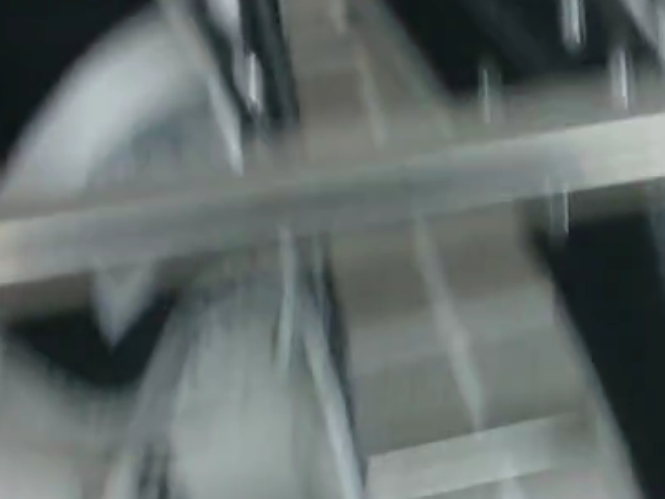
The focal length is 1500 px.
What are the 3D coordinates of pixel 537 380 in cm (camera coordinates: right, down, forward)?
(5.2, 3.3, 37.9)

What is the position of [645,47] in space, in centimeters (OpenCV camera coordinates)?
(6.0, -3.9, 28.6)

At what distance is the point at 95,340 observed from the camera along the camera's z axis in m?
0.251

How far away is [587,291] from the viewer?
0.277m

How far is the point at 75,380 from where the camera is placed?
250 mm

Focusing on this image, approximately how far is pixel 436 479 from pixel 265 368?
129 millimetres

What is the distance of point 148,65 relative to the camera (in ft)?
0.870

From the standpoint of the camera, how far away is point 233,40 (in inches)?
10.71

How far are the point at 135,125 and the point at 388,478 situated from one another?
0.460ft

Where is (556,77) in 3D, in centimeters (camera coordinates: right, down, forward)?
(4.2, -3.3, 28.6)

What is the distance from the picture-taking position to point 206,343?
0.252 metres

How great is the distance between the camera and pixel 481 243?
393 mm

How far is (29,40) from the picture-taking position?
0.870 ft

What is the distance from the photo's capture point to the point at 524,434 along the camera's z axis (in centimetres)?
37.4

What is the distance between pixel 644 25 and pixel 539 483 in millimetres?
130
